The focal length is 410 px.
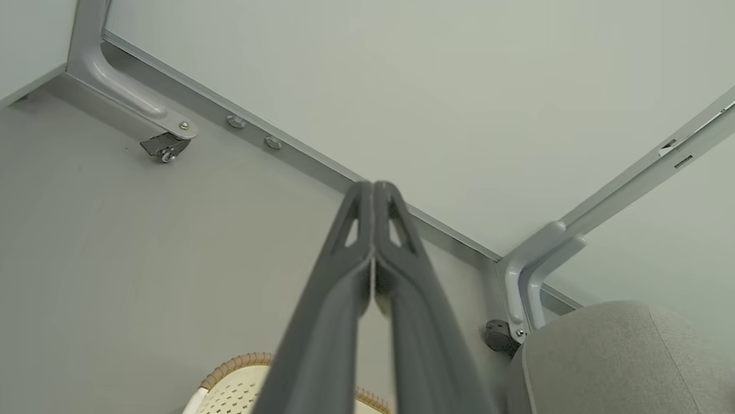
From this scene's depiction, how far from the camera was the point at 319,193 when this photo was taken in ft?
2.64

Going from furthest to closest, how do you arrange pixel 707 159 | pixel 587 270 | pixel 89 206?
pixel 587 270 > pixel 707 159 > pixel 89 206

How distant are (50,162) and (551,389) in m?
0.77

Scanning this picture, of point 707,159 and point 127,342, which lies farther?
point 707,159

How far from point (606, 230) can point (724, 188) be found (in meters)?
0.21

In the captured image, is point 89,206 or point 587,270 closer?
point 89,206

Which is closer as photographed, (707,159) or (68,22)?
(68,22)

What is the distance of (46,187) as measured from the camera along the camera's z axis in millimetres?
506

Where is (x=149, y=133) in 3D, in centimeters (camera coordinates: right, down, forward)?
(-33.3, -11.1, 61.1)

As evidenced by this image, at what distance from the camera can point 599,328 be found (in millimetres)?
605

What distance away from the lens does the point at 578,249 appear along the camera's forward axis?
0.85m

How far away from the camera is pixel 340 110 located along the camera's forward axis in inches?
27.33

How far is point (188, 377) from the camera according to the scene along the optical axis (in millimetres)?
480

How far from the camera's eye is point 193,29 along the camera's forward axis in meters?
0.61

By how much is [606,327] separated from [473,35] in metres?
0.46

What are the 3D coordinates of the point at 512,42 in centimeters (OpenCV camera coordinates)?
(21.9, -24.7, 60.2)

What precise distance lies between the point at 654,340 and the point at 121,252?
69.9 cm

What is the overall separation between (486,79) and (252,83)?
1.260 feet

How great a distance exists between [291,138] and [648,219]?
2.326 ft

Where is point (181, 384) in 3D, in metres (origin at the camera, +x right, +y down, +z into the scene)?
(-0.210, 0.200, 0.472)

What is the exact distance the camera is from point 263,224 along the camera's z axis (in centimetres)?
67.5

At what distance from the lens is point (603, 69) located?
622 mm

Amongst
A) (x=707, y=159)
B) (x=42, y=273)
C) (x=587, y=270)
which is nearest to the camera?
(x=42, y=273)
